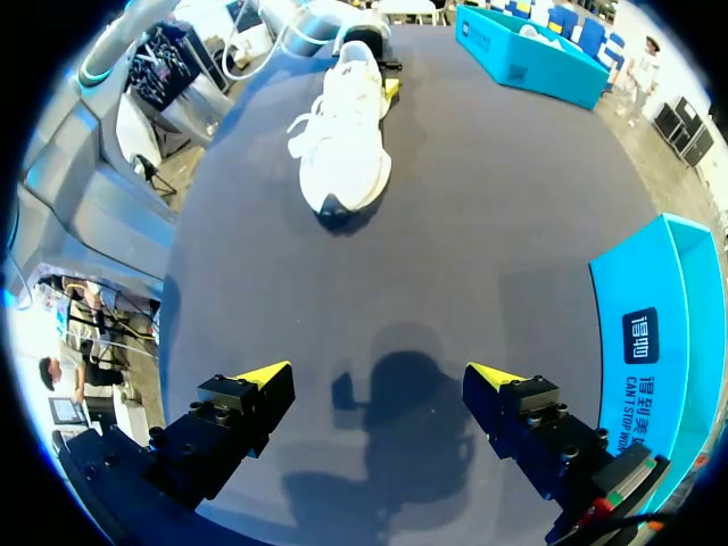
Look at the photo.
Prompt: What's the camera's distance to pixel (548, 192), in centimeters? Roughly is fine. Don't use digits.
Response: Twenty-five centimetres

Prompt: Please estimate how far pixel (404, 189) lies from pixel (309, 234). I need it in centimeters. Roughly is fine. Don't use digits.
Response: Thirteen centimetres

Prompt: Compute the depth of pixel (431, 84) in camera coordinates. I need it in centimeters. Roughly is fine. Don't use digits.
Response: Thirty-four centimetres

Prompt: For this image, determine the depth of pixel (404, 189). I need it in centimeters. Roughly is fine. Don't use digits.
Response: Twenty-seven centimetres

Prompt: Along the viewing direction, how far away is pixel (309, 234), in centimeters? Roughly is fine. Don't use digits.
Response: Twenty-seven centimetres

Prompt: Not the pixel distance, the real one: how far is pixel (431, 84) from pixel (548, 192), in centimeters? Roughly is fine. Don't use digits.
Response: Thirty centimetres

